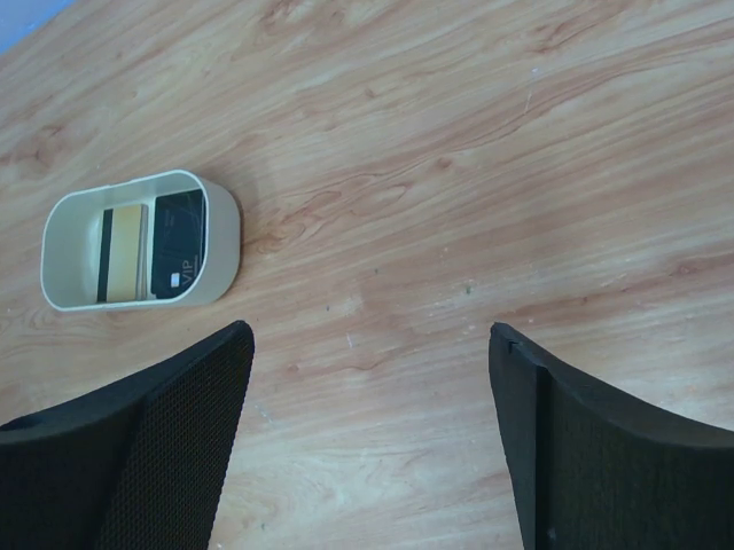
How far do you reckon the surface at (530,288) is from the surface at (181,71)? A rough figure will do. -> around 37 cm
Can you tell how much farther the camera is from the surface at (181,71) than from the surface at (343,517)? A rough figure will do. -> around 12 cm
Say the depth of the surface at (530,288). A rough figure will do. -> around 30 cm
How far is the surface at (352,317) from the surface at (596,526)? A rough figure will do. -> around 28 cm
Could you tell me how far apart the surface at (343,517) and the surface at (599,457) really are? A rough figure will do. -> around 30 cm
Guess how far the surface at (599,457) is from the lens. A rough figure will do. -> around 7 cm
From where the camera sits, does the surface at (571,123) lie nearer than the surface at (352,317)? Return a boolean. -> true
